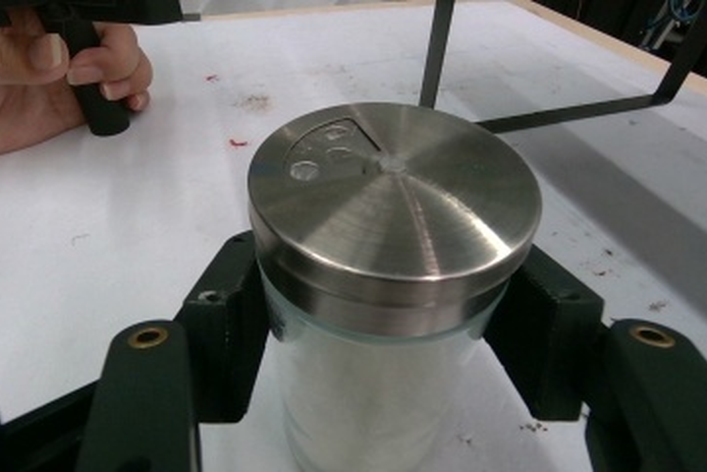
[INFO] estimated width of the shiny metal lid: 1.4 inches
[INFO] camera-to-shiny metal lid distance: 2.2 inches
